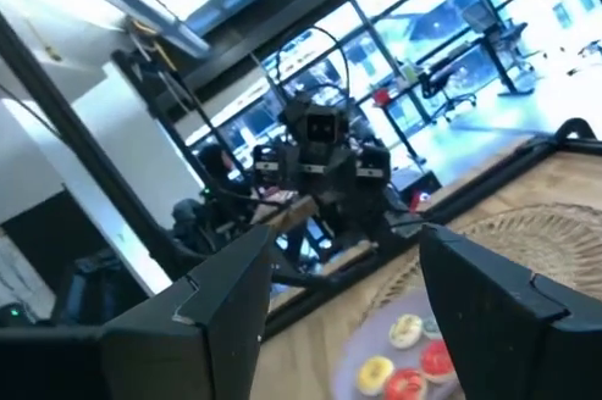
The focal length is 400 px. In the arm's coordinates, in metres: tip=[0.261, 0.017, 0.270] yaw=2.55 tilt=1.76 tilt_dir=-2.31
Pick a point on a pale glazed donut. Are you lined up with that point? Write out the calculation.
Pale glazed donut: at (407, 327)
Where the gripper would land, going straight down: below the image
Gap right in the image ≈ -0.044 m
Gap up in the image ≈ 0.372 m
Image right, in the arm's axes = (cos(yaw), sin(yaw)) = (cos(2.55), sin(2.55)) = (-0.830, 0.558)
Image up, in the arm's axes = (-sin(yaw), cos(yaw)) = (-0.558, -0.830)
Move = gap right × image right + gap up × image up = -0.044 × (-0.830, 0.558) + 0.372 × (-0.558, -0.830) = (-0.171, -0.333) m
Goal = tip + move = (0.261, 0.017) + (-0.171, -0.333) = (0.090, -0.316) m
Length of the move = √((-0.171)² + (-0.333)²) = 0.374 m
Lined up (within 0.02 m)? 0.374 ≥ 0.02, so no
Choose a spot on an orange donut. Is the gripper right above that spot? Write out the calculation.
Orange donut: at (407, 383)
Where the gripper would land, going straight down: below the image
Gap right in the image ≈ -0.070 m
Gap up in the image ≈ 0.285 m
Image right, in the arm's axes = (cos(yaw), sin(yaw)) = (cos(2.55), sin(2.55)) = (-0.830, 0.558)
Image up, in the arm's axes = (-sin(yaw), cos(yaw)) = (-0.558, -0.830)
Move = gap right × image right + gap up × image up = -0.070 × (-0.830, 0.558) + 0.285 × (-0.558, -0.830) = (-0.101, -0.276) m
Goal = tip + move = (0.261, 0.017) + (-0.101, -0.276) = (0.160, -0.259) m
Length of the move = √((-0.101)² + (-0.276)²) = 0.294 m
Lined up (within 0.02 m)? 0.294 ≥ 0.02, so no
